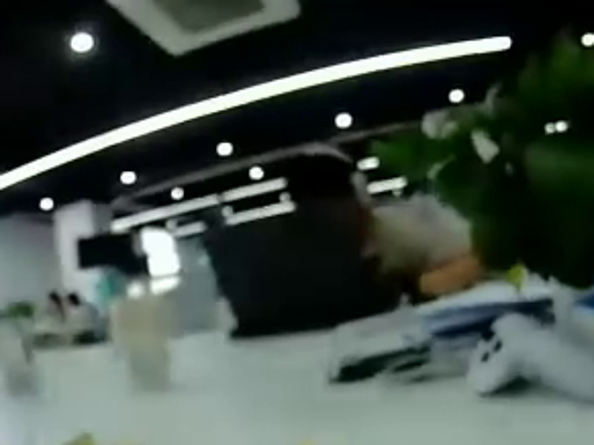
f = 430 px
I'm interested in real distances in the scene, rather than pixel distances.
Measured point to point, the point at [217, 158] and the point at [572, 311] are 603.3 centimetres apart.
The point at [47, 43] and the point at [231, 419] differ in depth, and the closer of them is the point at [231, 419].
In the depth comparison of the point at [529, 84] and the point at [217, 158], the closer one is the point at [529, 84].
